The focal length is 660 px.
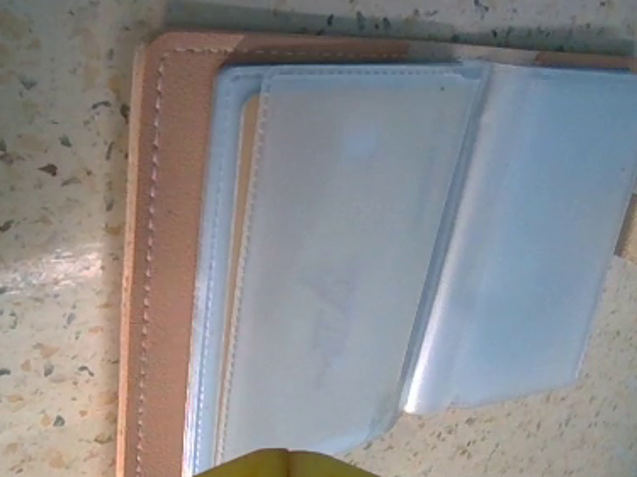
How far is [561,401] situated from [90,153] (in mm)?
233

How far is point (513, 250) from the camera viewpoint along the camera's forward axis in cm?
18.0

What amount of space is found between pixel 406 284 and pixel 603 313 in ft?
0.48

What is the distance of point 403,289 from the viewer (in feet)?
0.50

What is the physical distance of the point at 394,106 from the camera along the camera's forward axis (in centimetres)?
12.7

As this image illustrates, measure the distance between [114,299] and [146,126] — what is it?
0.03m

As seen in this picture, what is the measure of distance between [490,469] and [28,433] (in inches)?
7.57

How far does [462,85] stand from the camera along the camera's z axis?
137 millimetres

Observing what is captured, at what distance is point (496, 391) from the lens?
205 mm

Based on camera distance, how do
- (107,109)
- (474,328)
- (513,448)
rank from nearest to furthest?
(107,109) → (474,328) → (513,448)

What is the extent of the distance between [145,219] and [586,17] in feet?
0.43

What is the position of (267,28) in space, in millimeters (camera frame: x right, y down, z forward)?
(-9, -37, 116)

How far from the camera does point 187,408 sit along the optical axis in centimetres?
12.9

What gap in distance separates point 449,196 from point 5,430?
10.4 centimetres

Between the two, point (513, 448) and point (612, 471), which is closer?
point (513, 448)

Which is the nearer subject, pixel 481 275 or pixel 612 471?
pixel 481 275

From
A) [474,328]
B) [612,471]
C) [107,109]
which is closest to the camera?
[107,109]

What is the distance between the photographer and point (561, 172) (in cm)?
17.9

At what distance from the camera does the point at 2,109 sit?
0.09 meters

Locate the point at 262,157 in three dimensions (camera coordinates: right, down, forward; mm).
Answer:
(-10, -14, 113)

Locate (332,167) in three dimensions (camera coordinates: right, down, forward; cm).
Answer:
(0.2, -1.3, 12.4)

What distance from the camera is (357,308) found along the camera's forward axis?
0.14 metres

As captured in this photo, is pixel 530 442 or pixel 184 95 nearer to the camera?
pixel 184 95
